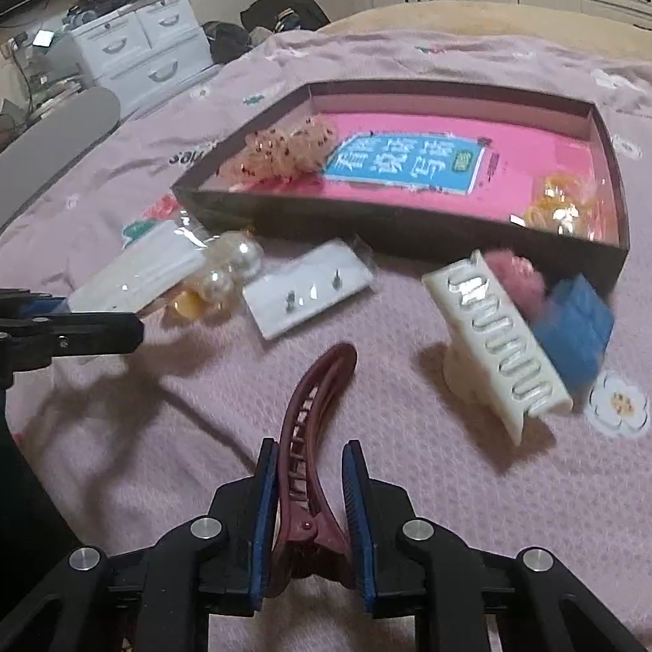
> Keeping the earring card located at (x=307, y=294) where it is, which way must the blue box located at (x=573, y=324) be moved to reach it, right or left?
Left
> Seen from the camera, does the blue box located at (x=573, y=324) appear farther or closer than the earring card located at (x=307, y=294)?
Closer
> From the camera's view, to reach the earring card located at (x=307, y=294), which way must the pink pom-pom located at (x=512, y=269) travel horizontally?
Left
